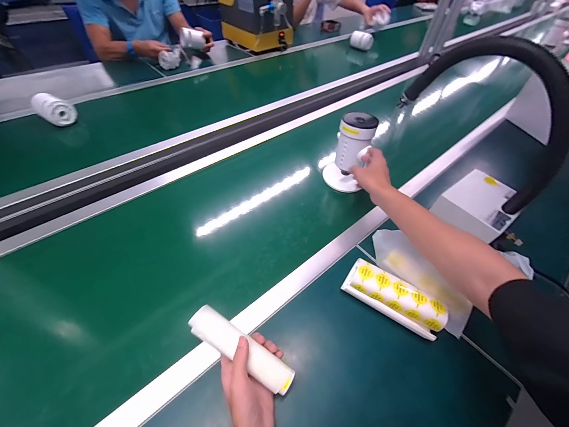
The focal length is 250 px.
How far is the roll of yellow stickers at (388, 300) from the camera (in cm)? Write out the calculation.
Edges: (350, 270), (444, 326)
Physical size ≈ 20.2 cm
Size in pixels = √((444 − 350)² + (326 − 270)²) = 109 px
Distance = focal length × physical size ÷ size in pixels = 250 × 20.2 ÷ 109 = 46.3 cm
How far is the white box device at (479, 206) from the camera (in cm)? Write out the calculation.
Edges: (449, 187), (512, 223)
Physical size ≈ 15.9 cm
Size in pixels = √((512 − 449)² + (223 − 187)²) = 73 px
Distance = focal length × physical size ÷ size in pixels = 250 × 15.9 ÷ 73 = 54.5 cm
